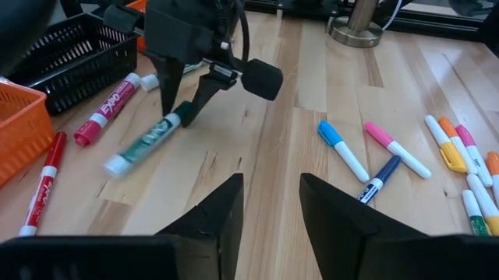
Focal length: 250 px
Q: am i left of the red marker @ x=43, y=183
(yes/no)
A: no
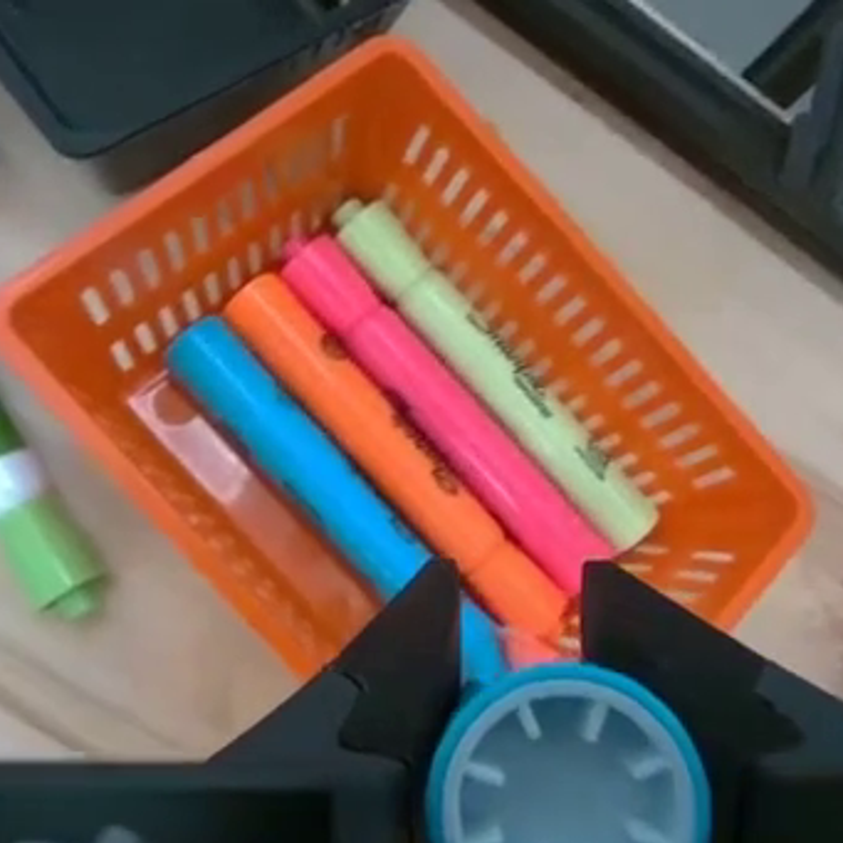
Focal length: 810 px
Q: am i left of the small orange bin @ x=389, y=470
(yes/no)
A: no
